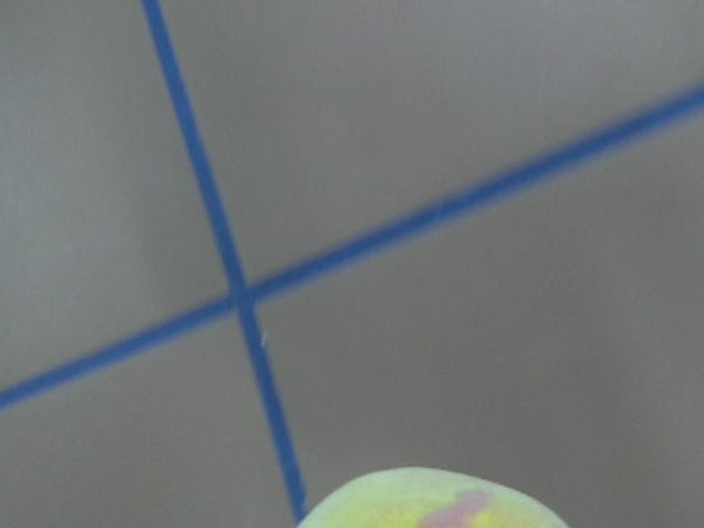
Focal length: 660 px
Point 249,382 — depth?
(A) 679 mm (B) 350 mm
(B)
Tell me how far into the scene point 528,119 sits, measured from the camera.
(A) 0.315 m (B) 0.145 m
(A)
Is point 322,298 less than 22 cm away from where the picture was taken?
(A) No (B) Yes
(A)
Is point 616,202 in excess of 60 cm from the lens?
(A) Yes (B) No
(B)
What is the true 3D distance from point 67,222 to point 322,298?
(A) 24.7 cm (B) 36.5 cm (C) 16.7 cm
(C)
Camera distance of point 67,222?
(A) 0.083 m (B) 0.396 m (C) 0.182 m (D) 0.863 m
(B)
